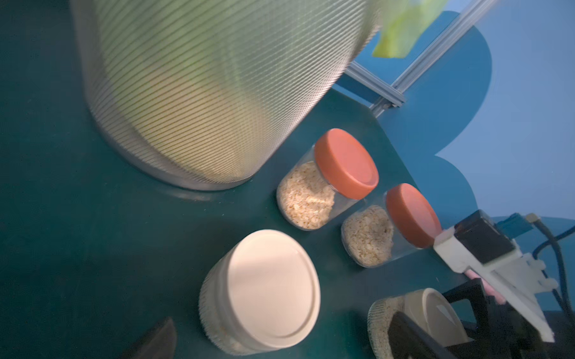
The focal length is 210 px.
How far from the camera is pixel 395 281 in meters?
0.347

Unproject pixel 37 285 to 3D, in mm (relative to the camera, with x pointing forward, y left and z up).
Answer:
(131, 164, -64)

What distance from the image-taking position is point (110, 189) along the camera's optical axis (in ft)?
0.604

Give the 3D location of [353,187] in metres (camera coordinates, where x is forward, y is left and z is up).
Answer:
(0.221, -0.066, -0.009)

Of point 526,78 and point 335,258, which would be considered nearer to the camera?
point 335,258

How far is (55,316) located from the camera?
0.420ft

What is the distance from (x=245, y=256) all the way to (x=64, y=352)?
0.123 meters

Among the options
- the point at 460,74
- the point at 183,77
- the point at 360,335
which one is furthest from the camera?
the point at 460,74

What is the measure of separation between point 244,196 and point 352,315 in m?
0.194

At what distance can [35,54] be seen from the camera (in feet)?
0.688

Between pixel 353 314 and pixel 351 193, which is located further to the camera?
pixel 353 314

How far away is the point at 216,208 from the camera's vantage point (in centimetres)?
23.2

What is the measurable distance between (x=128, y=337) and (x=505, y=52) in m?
0.870

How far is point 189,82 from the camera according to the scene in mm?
137

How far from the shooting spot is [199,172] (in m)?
0.210

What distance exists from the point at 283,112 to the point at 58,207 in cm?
18.6

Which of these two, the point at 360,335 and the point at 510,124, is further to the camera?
the point at 510,124

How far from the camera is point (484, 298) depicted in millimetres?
221

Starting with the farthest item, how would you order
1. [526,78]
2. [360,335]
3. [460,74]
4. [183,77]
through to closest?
[460,74] > [526,78] > [360,335] > [183,77]

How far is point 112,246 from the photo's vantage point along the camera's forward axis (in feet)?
0.539

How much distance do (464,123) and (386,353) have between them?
0.632m

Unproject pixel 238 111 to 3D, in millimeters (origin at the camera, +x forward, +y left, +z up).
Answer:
(159, 36, 45)

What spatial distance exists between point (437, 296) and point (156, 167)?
310mm
